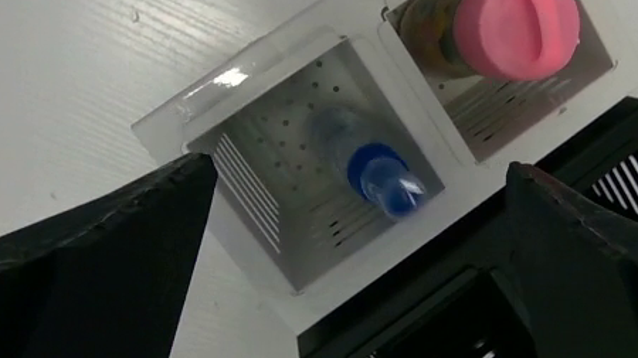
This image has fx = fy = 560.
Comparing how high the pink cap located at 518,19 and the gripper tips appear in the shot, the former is higher.
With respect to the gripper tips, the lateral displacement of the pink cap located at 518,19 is 57 millimeters right.
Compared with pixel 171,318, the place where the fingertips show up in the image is higher.
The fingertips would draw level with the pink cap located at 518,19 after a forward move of 74 millimeters.
